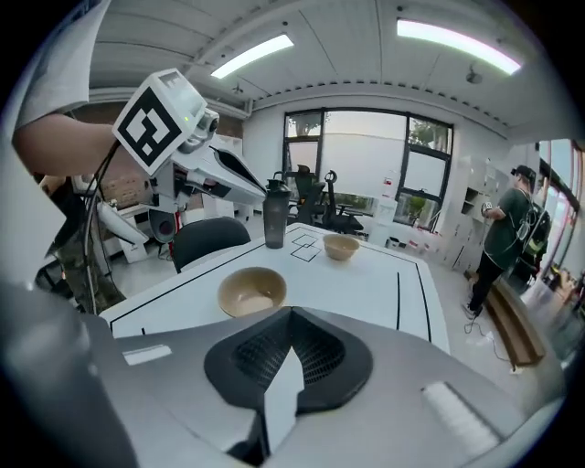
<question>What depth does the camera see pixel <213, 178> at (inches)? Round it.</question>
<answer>5</answer>
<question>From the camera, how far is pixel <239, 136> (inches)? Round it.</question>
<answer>113</answer>
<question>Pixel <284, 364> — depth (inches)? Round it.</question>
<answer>6</answer>
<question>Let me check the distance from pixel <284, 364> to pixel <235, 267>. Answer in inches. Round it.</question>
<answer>10</answer>
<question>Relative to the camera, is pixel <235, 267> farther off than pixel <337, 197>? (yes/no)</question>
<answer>No</answer>
